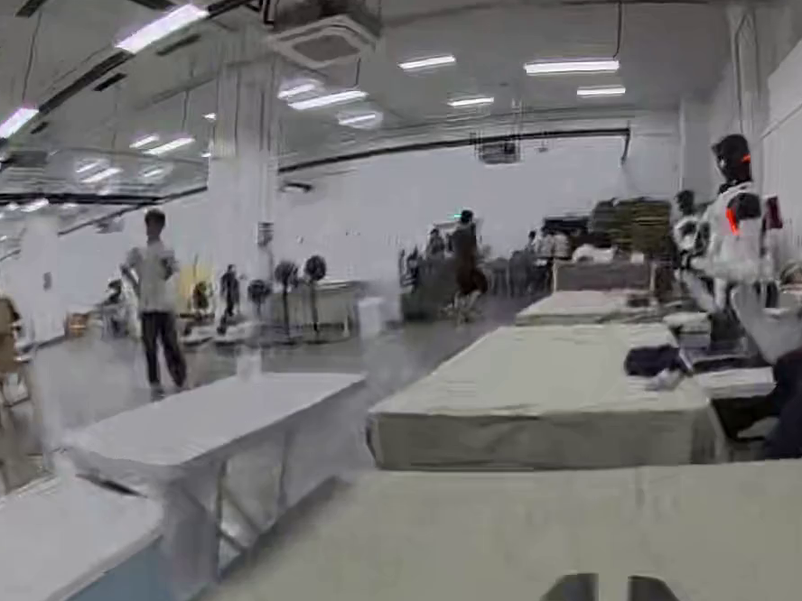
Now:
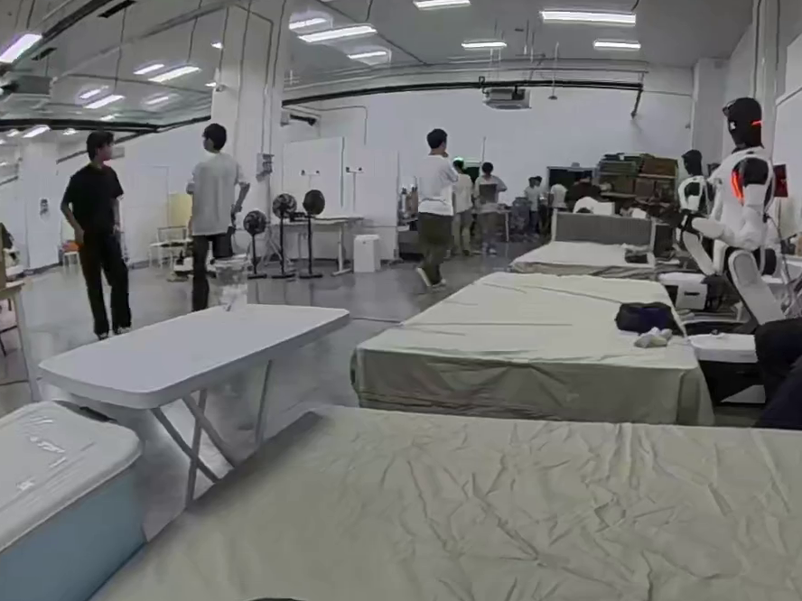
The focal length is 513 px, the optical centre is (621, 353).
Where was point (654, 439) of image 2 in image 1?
[672, 479]
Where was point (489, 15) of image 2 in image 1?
[474, 72]
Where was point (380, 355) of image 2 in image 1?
[394, 417]
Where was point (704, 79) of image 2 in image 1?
[689, 119]
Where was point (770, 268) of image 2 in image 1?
[772, 300]
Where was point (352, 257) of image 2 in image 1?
[358, 321]
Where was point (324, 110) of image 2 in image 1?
[320, 176]
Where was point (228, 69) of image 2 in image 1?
[222, 139]
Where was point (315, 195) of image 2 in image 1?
[316, 260]
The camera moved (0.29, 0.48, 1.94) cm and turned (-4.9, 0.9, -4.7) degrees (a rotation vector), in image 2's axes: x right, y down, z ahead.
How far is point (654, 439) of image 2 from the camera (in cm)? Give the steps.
Match in image 1: (672, 479)
Lens distortion: small
Without the rotation = (672, 479) rotated by (4.9, -0.9, 4.7) degrees = (655, 437)
Parallax in y = 437 - 439 = -2 px, too small to triangulate
Estimated depth: about 107.3 cm
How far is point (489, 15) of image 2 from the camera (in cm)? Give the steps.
Match in image 1: (474, 72)
Lens distortion: too large to triangulate
Estimated depth: about 659.9 cm
